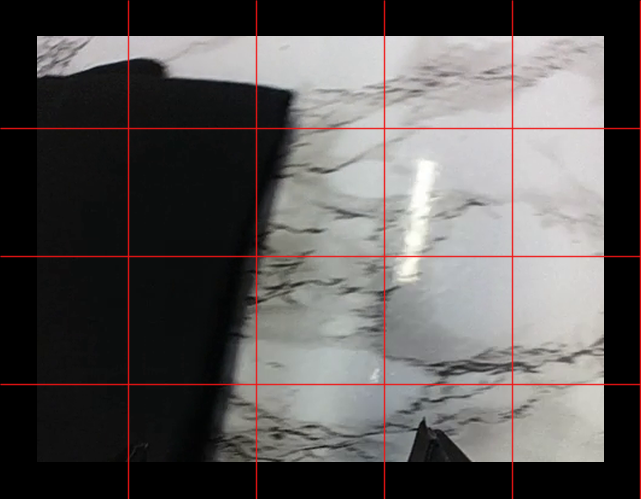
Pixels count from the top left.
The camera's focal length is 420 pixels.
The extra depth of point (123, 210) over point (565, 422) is 0.03 metres.
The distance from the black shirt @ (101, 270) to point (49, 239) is 0.03 metres.
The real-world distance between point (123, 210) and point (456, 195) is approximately 0.11 metres.
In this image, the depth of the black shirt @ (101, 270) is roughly 0.13 metres.
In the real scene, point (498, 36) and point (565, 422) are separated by 0.13 metres, point to point.
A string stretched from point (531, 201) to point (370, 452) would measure 0.09 metres.
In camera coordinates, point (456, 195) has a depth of 0.12 metres.
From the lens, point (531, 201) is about 0.12 metres away.
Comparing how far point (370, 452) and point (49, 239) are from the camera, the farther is point (49, 239).
